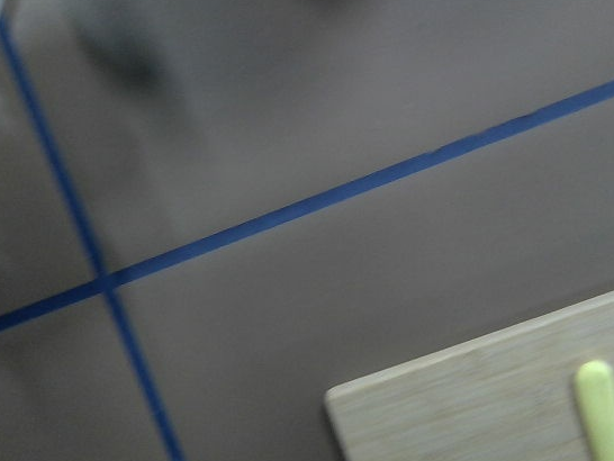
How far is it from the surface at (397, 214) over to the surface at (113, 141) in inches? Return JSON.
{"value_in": 7.6}

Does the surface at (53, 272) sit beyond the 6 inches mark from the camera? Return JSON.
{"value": true}

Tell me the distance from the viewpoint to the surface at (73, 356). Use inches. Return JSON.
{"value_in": 14.0}

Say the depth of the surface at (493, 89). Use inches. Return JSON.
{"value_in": 12.8}

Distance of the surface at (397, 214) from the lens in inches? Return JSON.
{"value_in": 13.1}

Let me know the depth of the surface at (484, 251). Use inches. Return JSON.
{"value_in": 12.9}

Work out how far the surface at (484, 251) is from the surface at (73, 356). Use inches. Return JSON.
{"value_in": 11.0}

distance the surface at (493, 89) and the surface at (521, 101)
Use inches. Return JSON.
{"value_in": 0.8}

